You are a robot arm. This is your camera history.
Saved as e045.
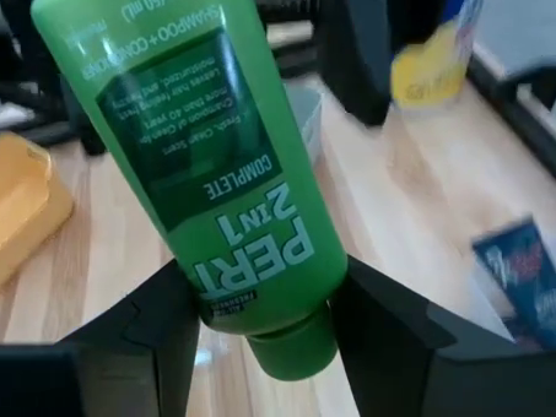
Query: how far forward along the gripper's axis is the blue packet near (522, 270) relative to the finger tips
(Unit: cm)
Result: around 14.3 centimetres
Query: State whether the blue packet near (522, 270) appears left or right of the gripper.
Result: right
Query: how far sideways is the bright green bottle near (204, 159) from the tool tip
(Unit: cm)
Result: 1.5 centimetres to the left
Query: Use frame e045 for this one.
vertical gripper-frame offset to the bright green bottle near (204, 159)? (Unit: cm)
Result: 3.7 centimetres up
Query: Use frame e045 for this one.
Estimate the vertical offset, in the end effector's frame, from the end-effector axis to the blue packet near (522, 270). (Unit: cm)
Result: 8.7 centimetres down
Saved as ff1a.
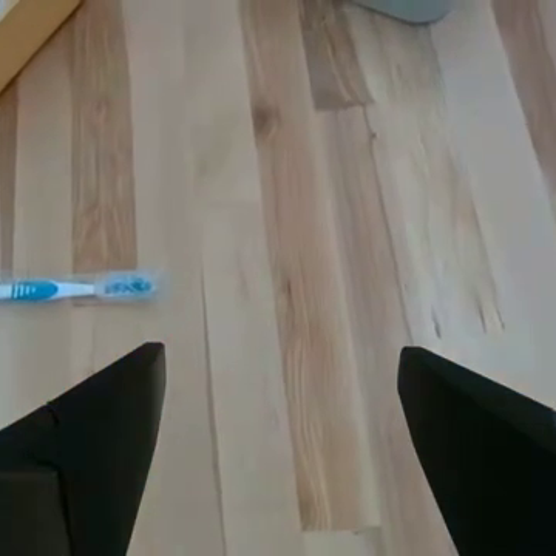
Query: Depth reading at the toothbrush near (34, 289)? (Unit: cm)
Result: around 33.2 centimetres
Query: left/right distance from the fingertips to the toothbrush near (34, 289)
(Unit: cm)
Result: 14.5 centimetres to the left
